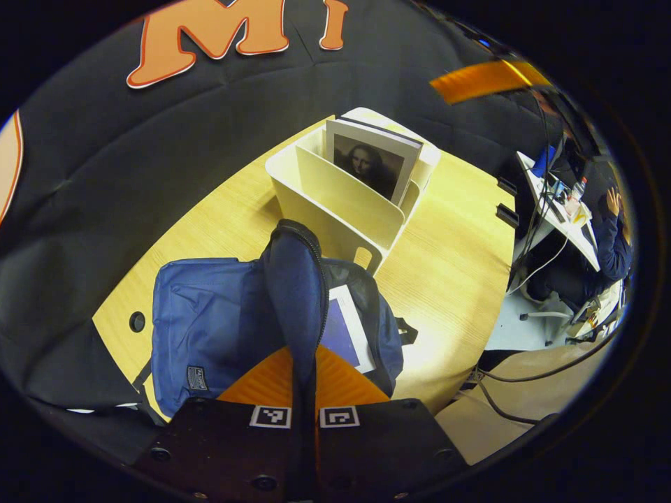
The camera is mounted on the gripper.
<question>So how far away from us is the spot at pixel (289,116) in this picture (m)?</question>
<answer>0.511 m</answer>
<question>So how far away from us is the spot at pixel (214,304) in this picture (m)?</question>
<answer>0.298 m</answer>
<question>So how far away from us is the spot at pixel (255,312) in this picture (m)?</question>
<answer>0.305 m</answer>
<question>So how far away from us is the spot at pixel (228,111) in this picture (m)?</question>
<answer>0.344 m</answer>
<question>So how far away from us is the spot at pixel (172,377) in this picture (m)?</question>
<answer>0.221 m</answer>
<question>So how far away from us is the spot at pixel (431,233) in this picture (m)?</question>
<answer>0.449 m</answer>
